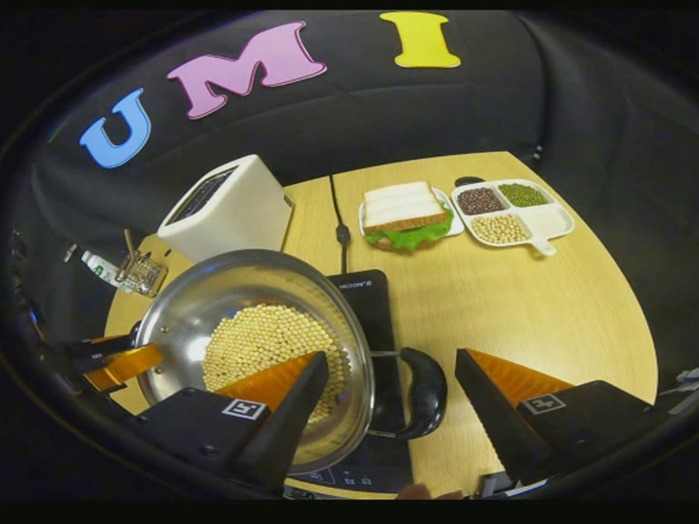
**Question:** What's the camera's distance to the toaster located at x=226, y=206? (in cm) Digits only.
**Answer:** 25.1

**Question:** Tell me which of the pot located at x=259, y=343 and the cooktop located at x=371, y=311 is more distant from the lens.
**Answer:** cooktop

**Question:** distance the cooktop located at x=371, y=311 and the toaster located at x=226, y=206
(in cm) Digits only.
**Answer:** 21.3

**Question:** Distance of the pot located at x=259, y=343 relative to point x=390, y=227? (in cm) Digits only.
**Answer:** 20.4

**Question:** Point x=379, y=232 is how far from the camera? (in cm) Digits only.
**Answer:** 28.9

